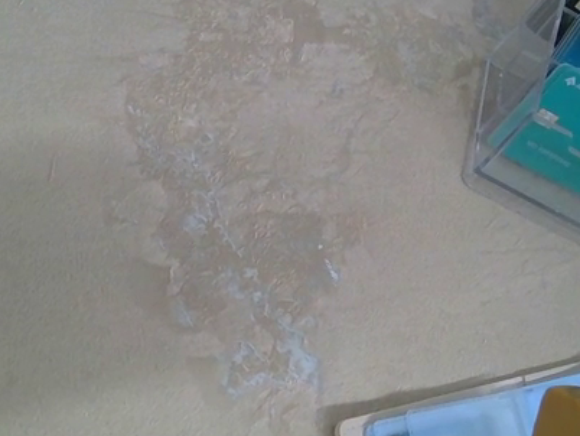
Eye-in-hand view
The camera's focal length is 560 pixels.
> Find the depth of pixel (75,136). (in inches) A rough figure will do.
I'd estimate 9 inches.
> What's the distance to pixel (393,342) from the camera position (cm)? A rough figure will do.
About 25 centimeters.
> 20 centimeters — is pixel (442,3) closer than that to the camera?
No.
